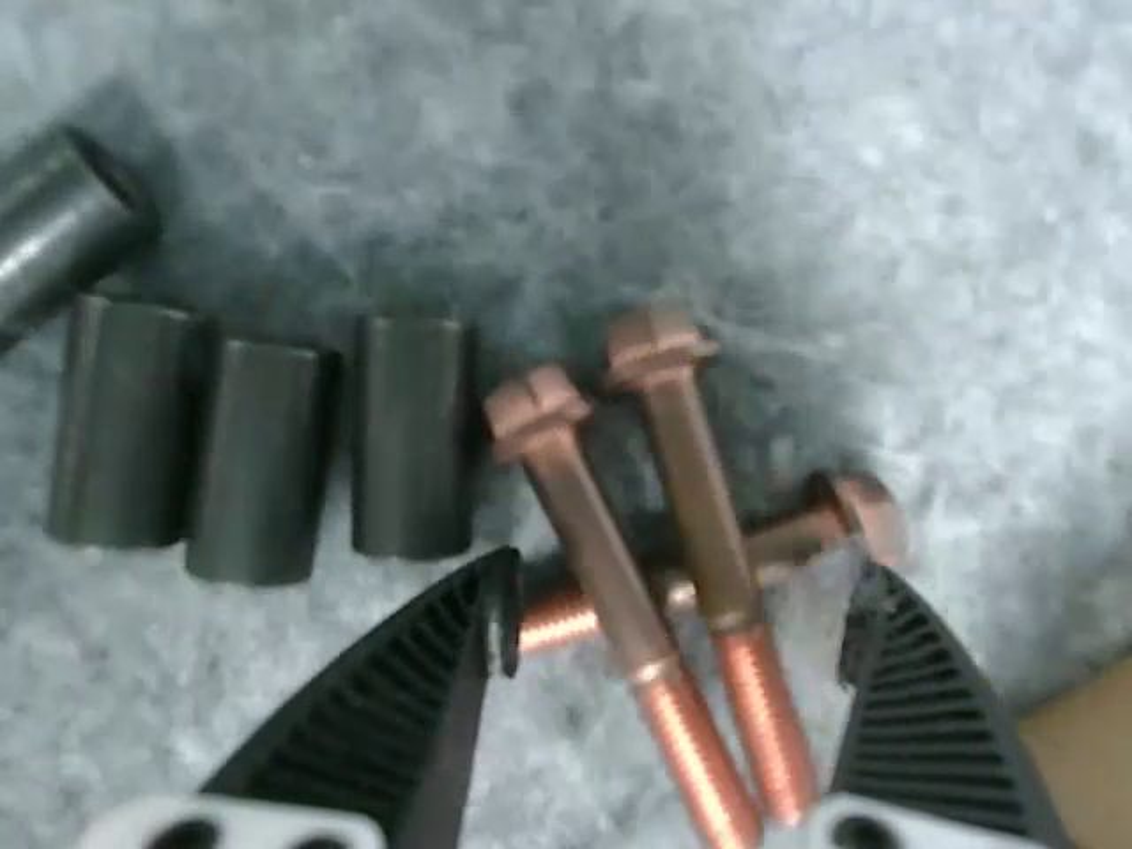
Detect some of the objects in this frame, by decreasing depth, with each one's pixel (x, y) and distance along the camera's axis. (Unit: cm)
brown cardboard object: [1079, 741]; 13.1 cm
copper bolt: [835, 510]; 12.4 cm
copper bolt: [655, 356]; 11.7 cm
copper bolt: [533, 420]; 11.3 cm
black metal cylinder: [411, 450]; 11.2 cm
black metal cylinder: [260, 487]; 11.0 cm
black metal cylinder: [126, 428]; 10.7 cm
black metal cylinder: [69, 213]; 10.4 cm

